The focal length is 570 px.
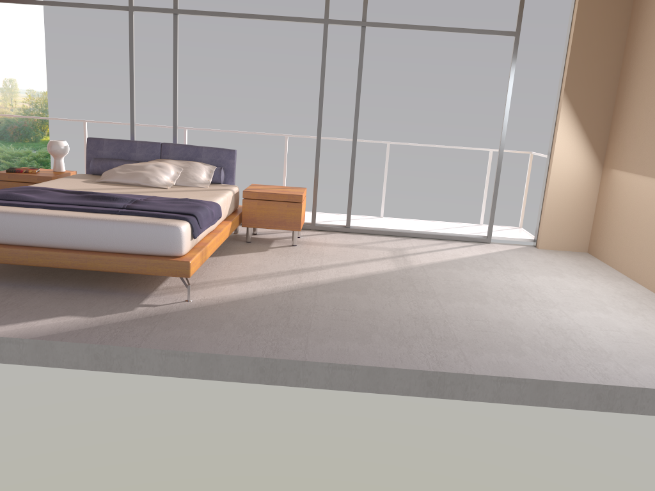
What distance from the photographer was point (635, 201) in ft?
18.8

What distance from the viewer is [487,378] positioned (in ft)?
11.0

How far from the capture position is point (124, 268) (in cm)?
417

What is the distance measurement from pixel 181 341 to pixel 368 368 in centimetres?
116

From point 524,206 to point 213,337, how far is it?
17.3 feet

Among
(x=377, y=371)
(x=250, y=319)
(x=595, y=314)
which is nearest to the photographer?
(x=377, y=371)

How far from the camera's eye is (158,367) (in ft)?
11.2

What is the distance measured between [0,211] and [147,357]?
179 cm

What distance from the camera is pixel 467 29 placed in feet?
20.7

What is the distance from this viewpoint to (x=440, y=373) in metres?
3.35

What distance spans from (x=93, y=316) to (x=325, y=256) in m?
2.53

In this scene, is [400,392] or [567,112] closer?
[400,392]

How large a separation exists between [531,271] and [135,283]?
3788mm

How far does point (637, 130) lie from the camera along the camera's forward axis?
228 inches

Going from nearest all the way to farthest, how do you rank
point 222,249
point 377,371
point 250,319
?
point 377,371
point 250,319
point 222,249

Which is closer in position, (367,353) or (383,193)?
(367,353)

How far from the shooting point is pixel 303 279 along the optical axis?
4.93 metres

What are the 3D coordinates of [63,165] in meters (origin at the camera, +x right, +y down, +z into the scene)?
(-2.95, -0.89, 6.32)

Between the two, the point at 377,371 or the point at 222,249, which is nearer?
the point at 377,371

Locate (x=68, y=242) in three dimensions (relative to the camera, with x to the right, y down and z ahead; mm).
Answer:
(-1912, -21, 4182)

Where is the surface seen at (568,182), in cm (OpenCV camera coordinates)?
(279, -73, 656)

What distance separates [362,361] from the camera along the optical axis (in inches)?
134

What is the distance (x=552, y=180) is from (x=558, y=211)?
1.23ft
